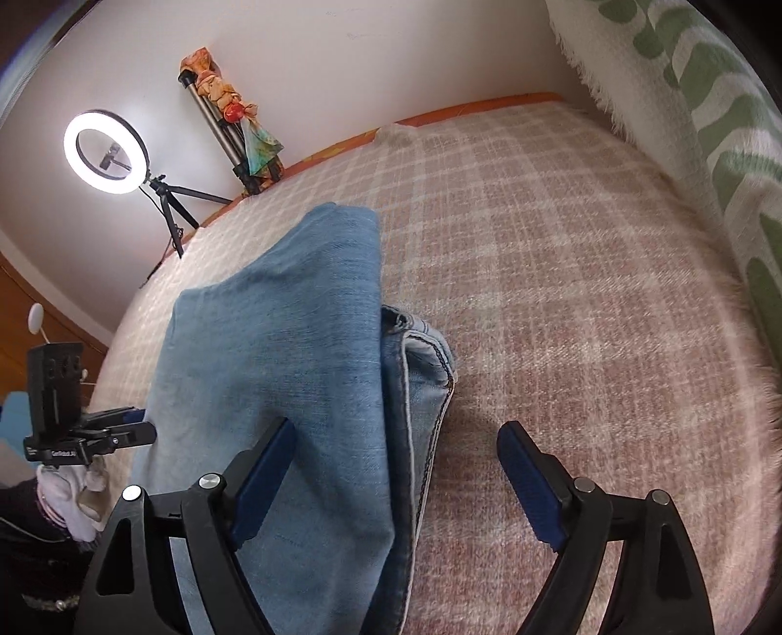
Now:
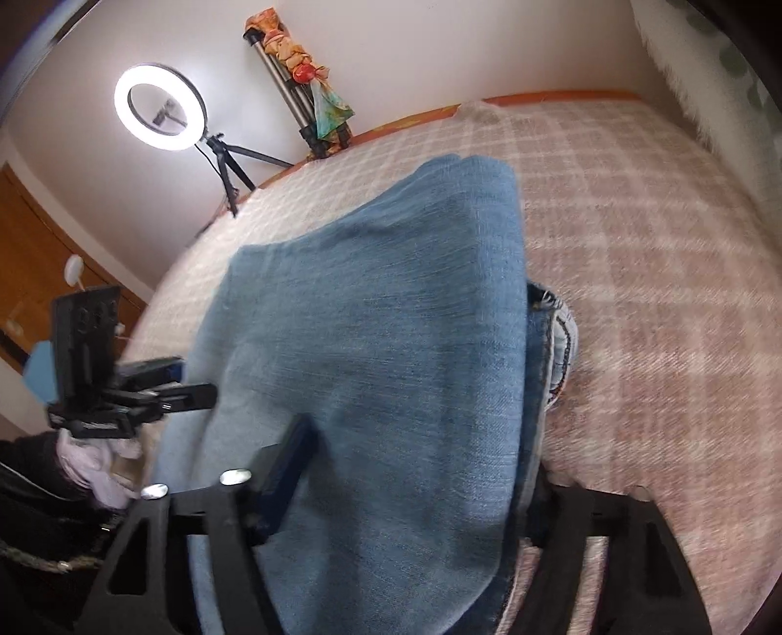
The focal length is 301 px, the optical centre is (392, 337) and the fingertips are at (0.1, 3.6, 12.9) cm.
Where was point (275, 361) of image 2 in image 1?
[210, 390]
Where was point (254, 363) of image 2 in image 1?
[194, 394]
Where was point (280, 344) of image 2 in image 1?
[212, 375]
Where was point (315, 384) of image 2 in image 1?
[235, 405]
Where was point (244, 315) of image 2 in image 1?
[184, 353]
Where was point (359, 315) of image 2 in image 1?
[264, 347]
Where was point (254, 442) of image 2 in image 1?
[199, 462]
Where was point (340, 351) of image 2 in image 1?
[251, 377]
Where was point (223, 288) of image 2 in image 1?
[169, 330]
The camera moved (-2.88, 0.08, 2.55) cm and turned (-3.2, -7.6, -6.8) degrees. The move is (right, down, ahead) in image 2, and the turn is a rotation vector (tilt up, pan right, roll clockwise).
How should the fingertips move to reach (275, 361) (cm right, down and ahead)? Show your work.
In image 1: (210, 390)
Lens distortion: too large to triangulate
Depth ≈ 14.5 cm
Right of the camera ≈ -6.0 cm
Down from the camera ≈ 1.2 cm
Offset = (right, down, depth) − fingertips = (-6.0, 1.2, 14.5) − (0.1, 3.6, 12.9) = (-6.1, -2.4, 1.6) cm
If I closed now, would that point be between the fingertips? no
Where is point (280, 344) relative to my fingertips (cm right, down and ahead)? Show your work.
In image 1: (212, 375)
Lens distortion: too large to triangulate
Depth ≈ 14.8 cm
Right of the camera ≈ -5.8 cm
Down from the camera ≈ 0.4 cm
Offset = (right, down, depth) − fingertips = (-5.8, 0.4, 14.8) − (0.1, 3.6, 12.9) = (-5.9, -3.2, 1.9) cm
If I closed now, would that point be between the fingertips? no
